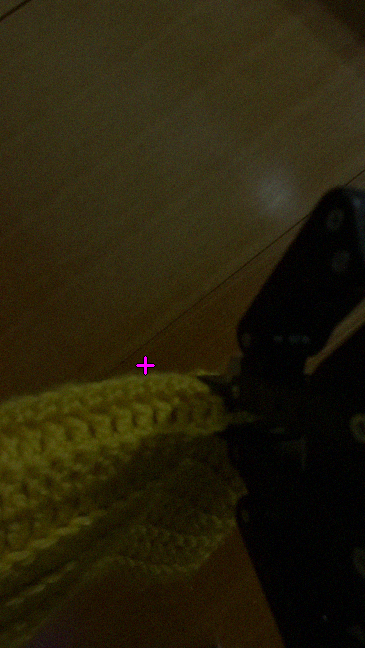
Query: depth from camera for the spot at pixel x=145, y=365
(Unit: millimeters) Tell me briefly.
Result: Seen from the camera, the spot at pixel x=145, y=365 lies at a depth of 273 millimeters.
